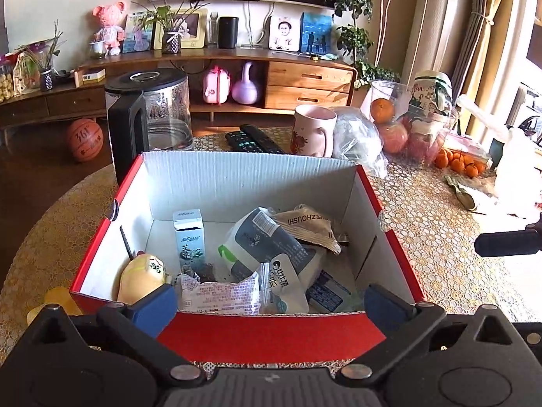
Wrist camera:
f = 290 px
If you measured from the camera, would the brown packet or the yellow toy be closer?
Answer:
yellow toy
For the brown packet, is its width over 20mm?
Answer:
Yes.
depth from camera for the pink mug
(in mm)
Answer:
514
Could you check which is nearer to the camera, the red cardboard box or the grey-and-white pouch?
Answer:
grey-and-white pouch
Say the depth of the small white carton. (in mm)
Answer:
296
